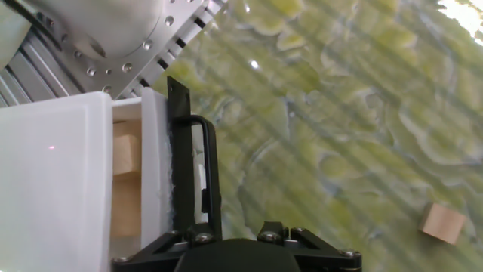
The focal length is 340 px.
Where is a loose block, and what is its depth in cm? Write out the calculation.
Location: (443, 222)
Opposite edges: (435, 237), (447, 208)
Span in the image = sqrt((447 - 435)^2 + (237 - 208)^2) = 31 px
True span ≈ 3.0 cm
Depth = focal length * true span / span in the image = 340 * 3.0 / 31 = 32.9 cm
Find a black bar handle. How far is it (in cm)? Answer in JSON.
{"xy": [212, 170], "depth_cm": 27.3}
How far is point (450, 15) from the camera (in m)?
0.390
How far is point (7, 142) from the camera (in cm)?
28.5
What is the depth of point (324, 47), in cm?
42.9
